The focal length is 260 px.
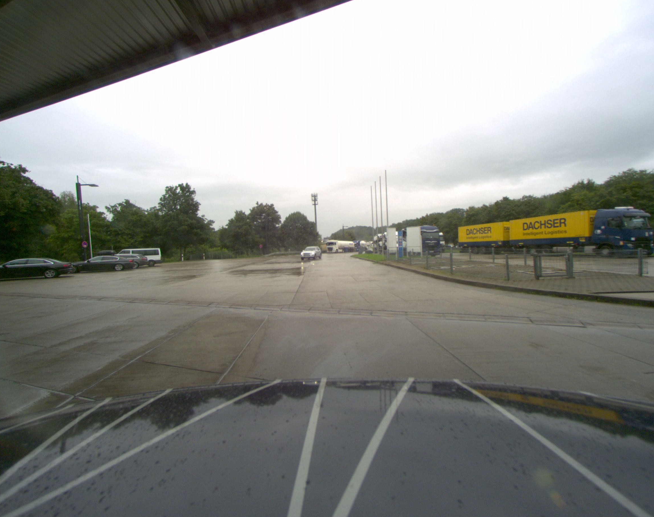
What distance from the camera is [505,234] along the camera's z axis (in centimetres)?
3031

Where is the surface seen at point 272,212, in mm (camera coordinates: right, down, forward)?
(-12684, -10704, 59347)

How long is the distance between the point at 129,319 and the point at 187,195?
43.6 metres

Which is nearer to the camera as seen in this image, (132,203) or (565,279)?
(565,279)

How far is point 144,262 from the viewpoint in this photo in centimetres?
2548

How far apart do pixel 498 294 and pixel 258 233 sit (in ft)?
191

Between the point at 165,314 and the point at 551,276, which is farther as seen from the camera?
the point at 551,276

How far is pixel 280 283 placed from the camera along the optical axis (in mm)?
11927

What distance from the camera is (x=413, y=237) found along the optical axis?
24280 millimetres

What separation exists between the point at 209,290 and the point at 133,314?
3546 millimetres

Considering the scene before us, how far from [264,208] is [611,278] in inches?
2216

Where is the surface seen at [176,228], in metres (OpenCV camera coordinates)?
(-23.69, -4.77, 39.98)

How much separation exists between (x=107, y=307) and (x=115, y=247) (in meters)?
38.7

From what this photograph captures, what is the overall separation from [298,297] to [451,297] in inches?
190

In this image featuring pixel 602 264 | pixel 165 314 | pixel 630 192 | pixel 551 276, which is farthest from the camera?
pixel 630 192

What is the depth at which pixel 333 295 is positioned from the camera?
8.82m

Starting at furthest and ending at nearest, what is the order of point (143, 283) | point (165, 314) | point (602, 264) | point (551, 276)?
point (143, 283) → point (551, 276) → point (602, 264) → point (165, 314)

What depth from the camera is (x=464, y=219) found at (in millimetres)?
66138

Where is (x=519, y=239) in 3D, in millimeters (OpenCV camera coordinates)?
(21096, -2094, 28440)

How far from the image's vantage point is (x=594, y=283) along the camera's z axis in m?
8.64

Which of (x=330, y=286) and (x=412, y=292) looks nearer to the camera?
(x=412, y=292)

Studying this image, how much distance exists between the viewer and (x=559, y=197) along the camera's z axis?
134 feet

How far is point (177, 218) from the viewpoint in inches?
1594
